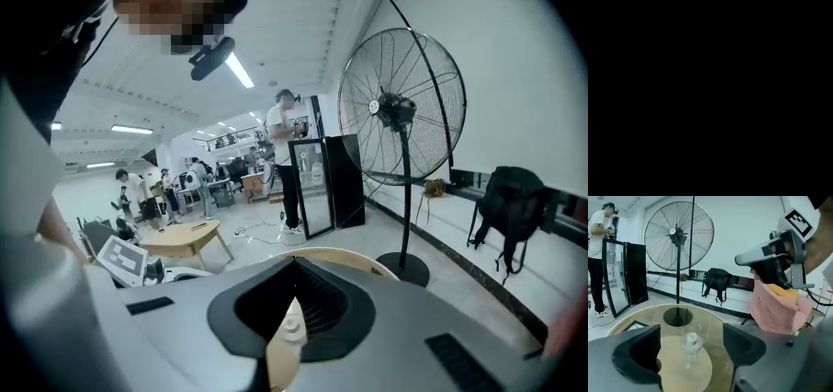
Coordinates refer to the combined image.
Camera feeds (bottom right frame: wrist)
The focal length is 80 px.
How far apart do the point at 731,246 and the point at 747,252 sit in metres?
1.37

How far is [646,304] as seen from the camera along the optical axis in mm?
1188

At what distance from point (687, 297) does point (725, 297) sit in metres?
0.75

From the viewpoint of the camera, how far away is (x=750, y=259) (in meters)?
0.14

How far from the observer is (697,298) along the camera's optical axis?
148.8cm

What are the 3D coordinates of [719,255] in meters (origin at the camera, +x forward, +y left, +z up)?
(1.344, -0.176, 0.703)

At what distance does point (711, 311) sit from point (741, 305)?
53.5cm

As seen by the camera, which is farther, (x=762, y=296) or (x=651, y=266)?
(x=651, y=266)

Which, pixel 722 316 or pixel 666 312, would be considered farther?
pixel 722 316

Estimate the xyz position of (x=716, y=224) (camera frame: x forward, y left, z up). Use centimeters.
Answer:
(114.3, -16.9, 126.9)

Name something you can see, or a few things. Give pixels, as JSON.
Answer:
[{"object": "standing fan", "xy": [678, 235]}, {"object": "container", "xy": [691, 345]}, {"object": "person", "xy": [597, 255]}]

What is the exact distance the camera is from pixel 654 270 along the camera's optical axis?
1792 mm

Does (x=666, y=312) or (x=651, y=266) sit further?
(x=651, y=266)

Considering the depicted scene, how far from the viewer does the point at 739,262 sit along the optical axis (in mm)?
161

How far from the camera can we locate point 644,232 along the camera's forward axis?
1.50m

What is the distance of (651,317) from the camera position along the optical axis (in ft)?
1.36

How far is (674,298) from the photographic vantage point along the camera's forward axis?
5.312 ft

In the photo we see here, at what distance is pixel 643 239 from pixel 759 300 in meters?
3.31
